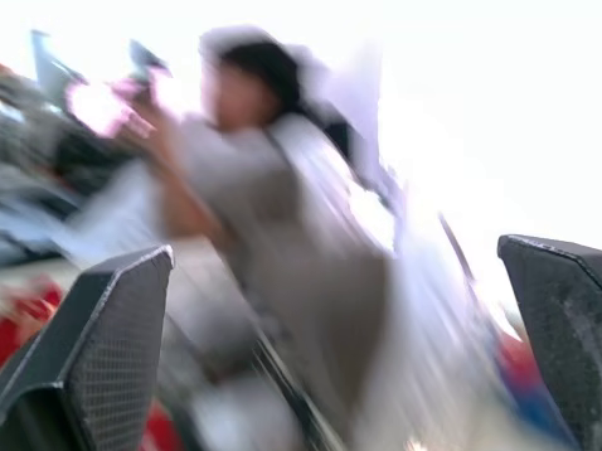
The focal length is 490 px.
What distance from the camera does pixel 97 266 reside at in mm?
81

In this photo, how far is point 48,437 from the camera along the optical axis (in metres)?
0.060

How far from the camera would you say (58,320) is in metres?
0.068

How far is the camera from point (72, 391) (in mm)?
60

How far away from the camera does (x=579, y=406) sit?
0.236 feet

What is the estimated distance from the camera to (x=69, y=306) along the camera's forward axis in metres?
0.070

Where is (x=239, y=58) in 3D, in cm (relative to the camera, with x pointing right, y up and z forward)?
(-11.4, 30.8, 91.3)

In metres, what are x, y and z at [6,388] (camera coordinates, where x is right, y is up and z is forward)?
(-0.036, -0.020, 0.059)

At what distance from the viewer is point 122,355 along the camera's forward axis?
75 millimetres

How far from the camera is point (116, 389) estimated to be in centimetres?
7.2

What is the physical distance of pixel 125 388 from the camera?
75mm

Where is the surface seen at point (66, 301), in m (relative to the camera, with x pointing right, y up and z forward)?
(-0.035, -0.011, 0.071)
